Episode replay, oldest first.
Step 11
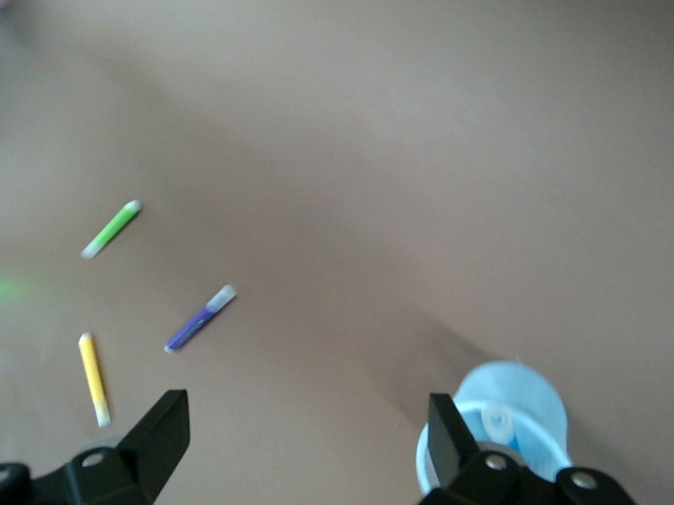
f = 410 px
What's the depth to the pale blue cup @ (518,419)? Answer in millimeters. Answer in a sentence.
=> The distance from the camera to the pale blue cup @ (518,419) is 224 mm.
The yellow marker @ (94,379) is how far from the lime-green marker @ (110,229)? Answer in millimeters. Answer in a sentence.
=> The distance separating the lime-green marker @ (110,229) and the yellow marker @ (94,379) is roughly 223 mm.
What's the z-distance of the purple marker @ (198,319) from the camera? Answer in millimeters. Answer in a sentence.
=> The estimated depth of the purple marker @ (198,319) from the camera is 472 mm.
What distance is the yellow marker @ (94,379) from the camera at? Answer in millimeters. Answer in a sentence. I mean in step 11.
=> The camera depth at the yellow marker @ (94,379) is 588 mm.
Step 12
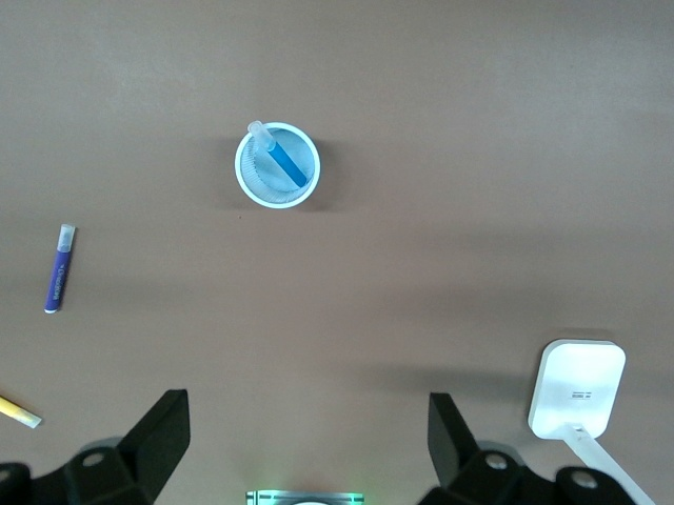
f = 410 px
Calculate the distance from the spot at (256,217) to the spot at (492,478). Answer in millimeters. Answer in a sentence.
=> The real-world distance between the spot at (256,217) and the spot at (492,478) is approximately 482 mm.
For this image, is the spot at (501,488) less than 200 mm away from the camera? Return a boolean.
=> true
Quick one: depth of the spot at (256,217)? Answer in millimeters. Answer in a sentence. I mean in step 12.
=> The distance between the camera and the spot at (256,217) comes out to 545 mm.
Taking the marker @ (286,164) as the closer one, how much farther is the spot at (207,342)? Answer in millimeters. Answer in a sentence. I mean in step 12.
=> The extra depth of the spot at (207,342) over the marker @ (286,164) is 116 mm.
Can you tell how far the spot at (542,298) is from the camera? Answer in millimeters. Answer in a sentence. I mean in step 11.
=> The distance between the camera and the spot at (542,298) comes out to 301 mm.
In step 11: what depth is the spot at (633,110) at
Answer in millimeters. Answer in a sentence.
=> The z-distance from the camera to the spot at (633,110) is 271 mm.
